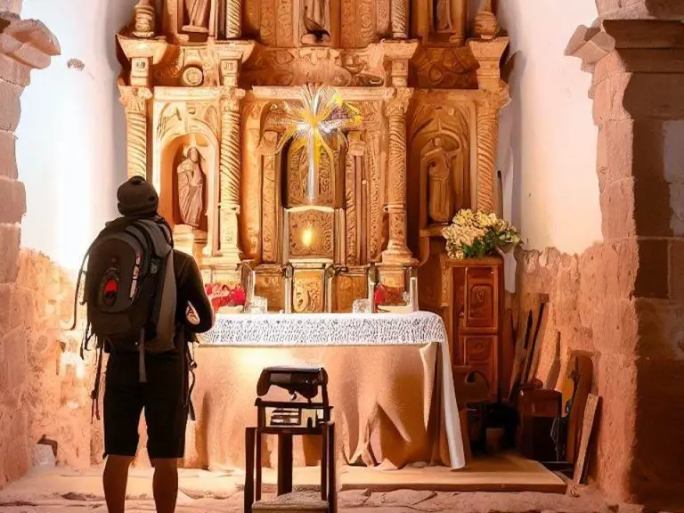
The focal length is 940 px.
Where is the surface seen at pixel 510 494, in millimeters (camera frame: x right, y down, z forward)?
(1029, 1453, 5715)

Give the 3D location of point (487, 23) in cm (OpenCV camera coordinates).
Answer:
(132, -210, 846)

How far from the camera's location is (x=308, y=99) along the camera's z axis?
8.26 m

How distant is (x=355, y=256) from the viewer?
8470 mm

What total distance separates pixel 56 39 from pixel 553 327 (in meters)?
4.21

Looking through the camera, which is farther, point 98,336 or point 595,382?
point 595,382

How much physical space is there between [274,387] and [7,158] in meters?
2.31

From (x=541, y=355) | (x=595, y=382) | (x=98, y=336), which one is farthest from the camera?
(x=541, y=355)

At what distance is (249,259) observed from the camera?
838 centimetres

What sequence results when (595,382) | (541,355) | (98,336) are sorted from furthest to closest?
(541,355) > (595,382) > (98,336)

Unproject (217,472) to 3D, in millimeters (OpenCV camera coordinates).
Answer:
(-842, 1463, 6334)

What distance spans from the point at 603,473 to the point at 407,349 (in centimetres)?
147

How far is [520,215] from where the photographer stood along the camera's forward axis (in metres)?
8.33

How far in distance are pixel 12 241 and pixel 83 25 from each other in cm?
248

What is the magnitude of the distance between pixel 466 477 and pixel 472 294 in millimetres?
2170

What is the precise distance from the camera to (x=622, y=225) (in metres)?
5.70

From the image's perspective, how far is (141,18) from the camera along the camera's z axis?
27.2ft

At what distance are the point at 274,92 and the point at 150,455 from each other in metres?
4.88

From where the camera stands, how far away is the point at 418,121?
28.4ft

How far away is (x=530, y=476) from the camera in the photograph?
6.18 metres

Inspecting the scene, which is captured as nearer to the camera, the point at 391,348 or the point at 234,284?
the point at 391,348

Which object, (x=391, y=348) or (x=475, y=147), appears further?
(x=475, y=147)

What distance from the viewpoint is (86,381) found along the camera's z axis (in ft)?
22.9
